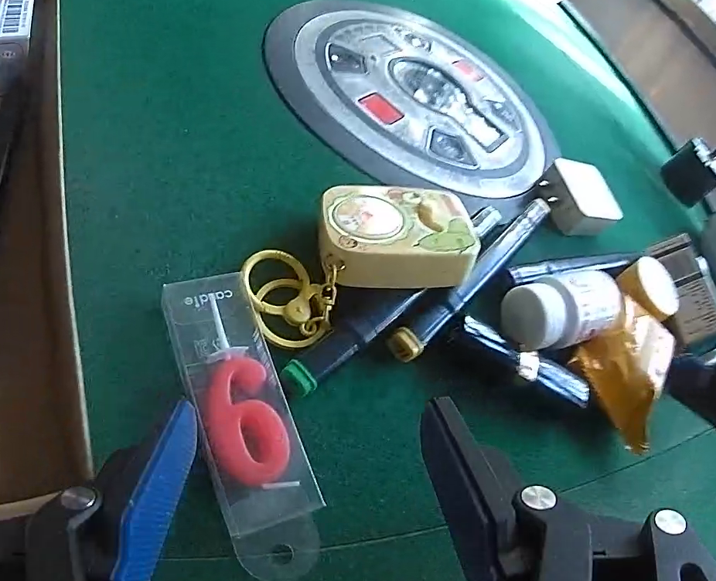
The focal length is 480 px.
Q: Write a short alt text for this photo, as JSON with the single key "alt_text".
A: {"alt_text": "Gripper jaws above a green surface scattered with small items, including pens, a packaged candle, a white bottle and a case with a key ring."}
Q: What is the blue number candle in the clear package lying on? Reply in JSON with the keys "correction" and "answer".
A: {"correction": "The number candle is red, not blue.", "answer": "It is lying on a green surface."}
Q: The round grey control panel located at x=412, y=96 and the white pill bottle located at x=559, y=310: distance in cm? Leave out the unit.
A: 16.8
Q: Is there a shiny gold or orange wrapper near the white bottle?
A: Yes, a shiny orange-gold wrapper is right beside the white bottle.
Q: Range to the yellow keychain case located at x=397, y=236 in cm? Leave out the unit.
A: 18.6
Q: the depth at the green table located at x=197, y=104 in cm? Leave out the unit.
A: 21.5
